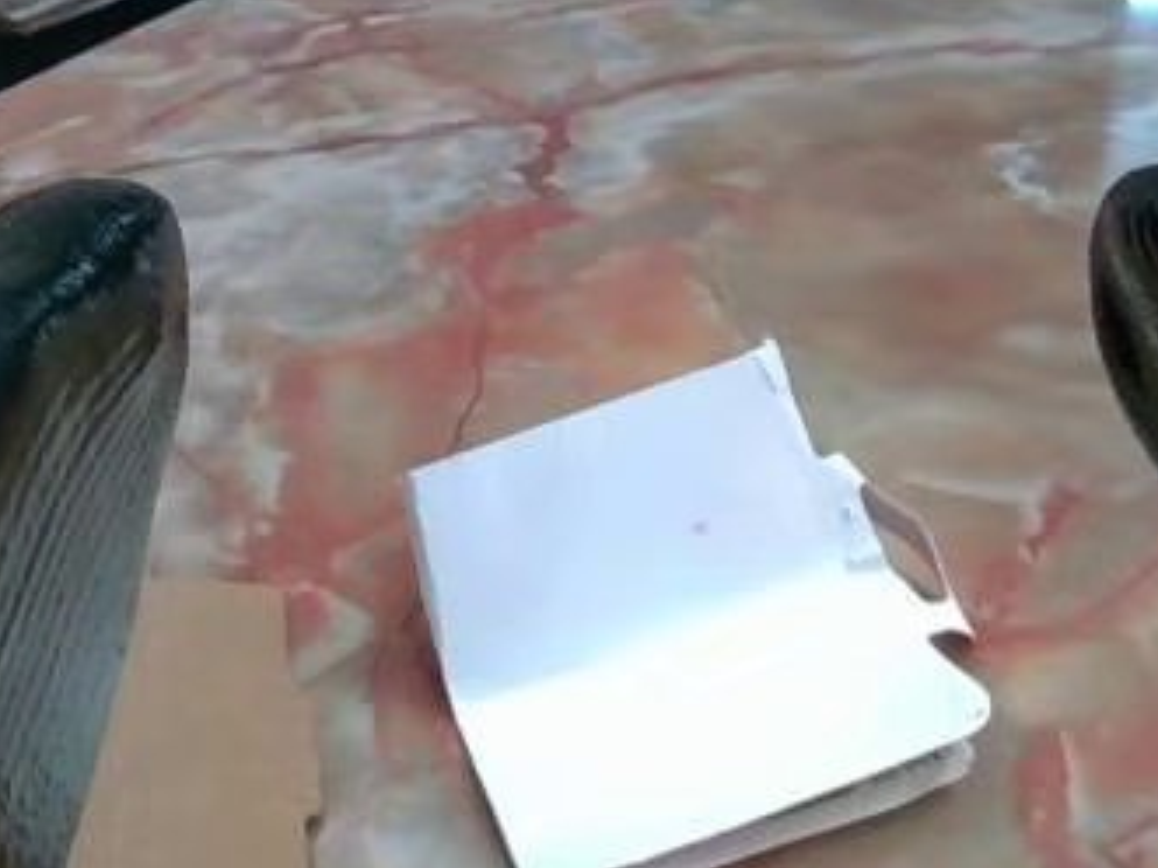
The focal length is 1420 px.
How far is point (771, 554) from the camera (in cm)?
28.4
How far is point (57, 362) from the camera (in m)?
0.07
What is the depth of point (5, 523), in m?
0.07
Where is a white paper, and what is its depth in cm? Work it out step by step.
Location: (680, 631)
Edge pixels: (453, 711), (928, 541)
Apparent span = √((928 - 453)² + (711 - 541)²) = 505 px
Physical span ≈ 10.6 cm
Depth = focal length × physical span / apparent span = 1420 × 10.6 / 505 = 29.8 cm
